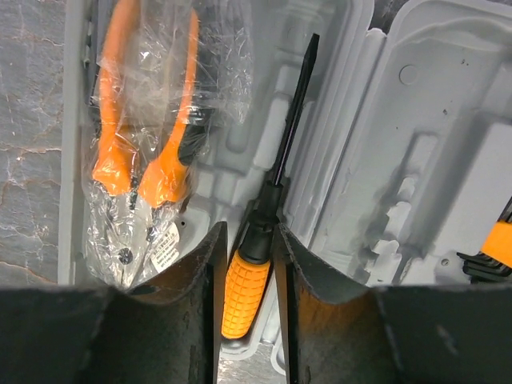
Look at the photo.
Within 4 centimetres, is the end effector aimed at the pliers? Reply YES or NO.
NO

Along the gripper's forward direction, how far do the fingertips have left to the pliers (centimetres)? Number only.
1.8

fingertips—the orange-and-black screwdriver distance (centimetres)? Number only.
2.4

